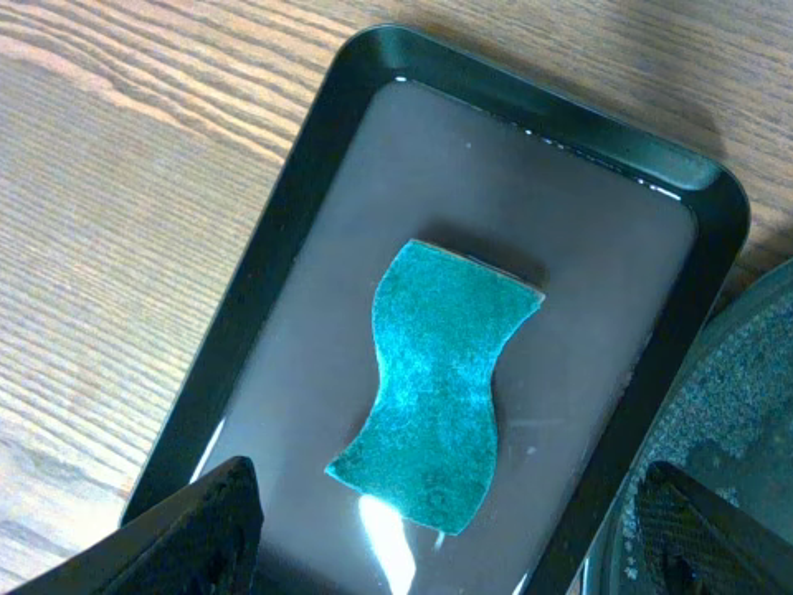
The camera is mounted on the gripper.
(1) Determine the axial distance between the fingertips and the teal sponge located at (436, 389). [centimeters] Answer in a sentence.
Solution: Looking down the gripper's axis, the fingertips are behind the teal sponge located at (436, 389) by 12.4 cm.
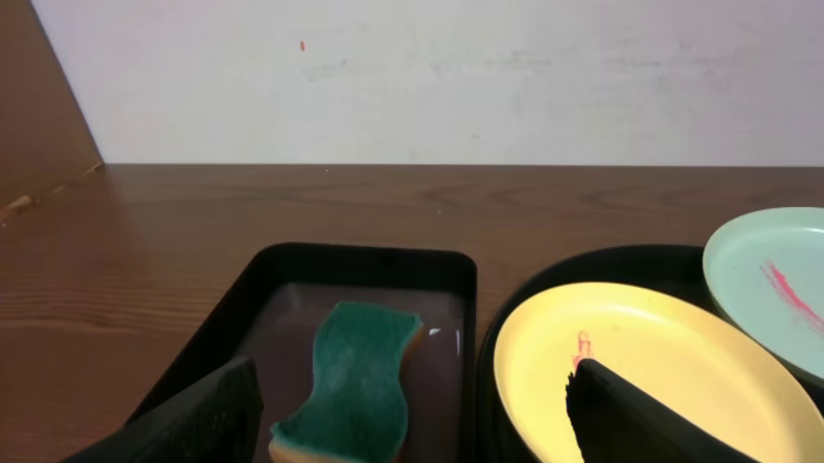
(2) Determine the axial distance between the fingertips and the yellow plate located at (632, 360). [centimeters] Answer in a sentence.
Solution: Looking down the gripper's axis, the fingertips are behind the yellow plate located at (632, 360) by 15.3 cm.
